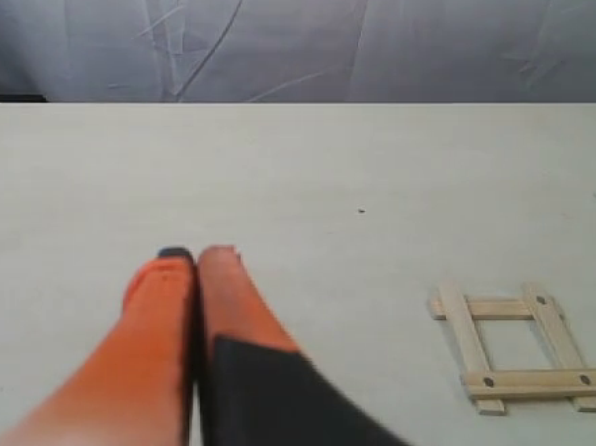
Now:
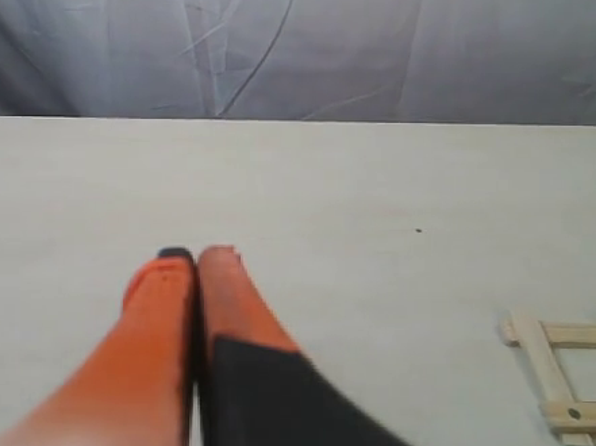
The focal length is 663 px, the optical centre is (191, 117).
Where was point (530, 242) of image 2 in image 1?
[461, 220]
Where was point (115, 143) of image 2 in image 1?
[75, 129]
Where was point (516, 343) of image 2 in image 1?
[443, 317]
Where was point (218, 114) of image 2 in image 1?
[176, 93]
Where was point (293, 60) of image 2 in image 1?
[249, 40]
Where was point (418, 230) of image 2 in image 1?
[360, 211]
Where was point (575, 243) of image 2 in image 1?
[501, 221]
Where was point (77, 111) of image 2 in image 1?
[38, 89]
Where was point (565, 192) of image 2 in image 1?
[496, 170]
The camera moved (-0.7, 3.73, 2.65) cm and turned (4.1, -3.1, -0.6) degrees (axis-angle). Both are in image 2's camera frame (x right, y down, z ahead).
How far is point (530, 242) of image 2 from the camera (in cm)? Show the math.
In image 1: (461, 220)
Lens distortion: small
Without the rotation = (461, 220) rotated by (-4.1, 3.1, 0.6) degrees = (507, 276)
Disparity in y = 276 - 242 = 34 px
Pixels from centre = 276 - 117 = 159 px
Depth = (focal length × move down - pixels from centre × move ahead) / disparity = (663 × 3.73 - 159 × 2.65) / 34 = (2472.99 - 421.35) / 34 = 2051.64 / 34 = 60.3 cm
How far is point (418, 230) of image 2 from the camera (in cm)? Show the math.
In image 1: (360, 211)
Lens distortion: small
Without the rotation = (360, 211) rotated by (-4.1, 3.1, 0.6) degrees = (400, 264)
Disparity in y = 264 - 230 = 34 px
Pixels from centre = 264 - 117 = 147 px
Depth = (focal length × move down - pixels from centre × move ahead) / disparity = (663 × 3.73 - 147 × 2.65) / 34 = (2472.99 - 389.55) / 34 = 2083.44 / 34 = 61.3 cm
